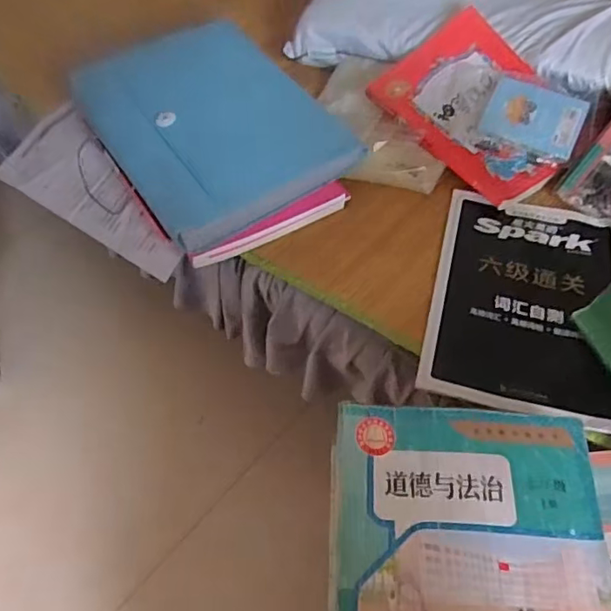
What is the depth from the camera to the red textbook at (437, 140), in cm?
65.3
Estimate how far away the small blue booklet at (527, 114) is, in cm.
64.4
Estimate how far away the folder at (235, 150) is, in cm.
65.0
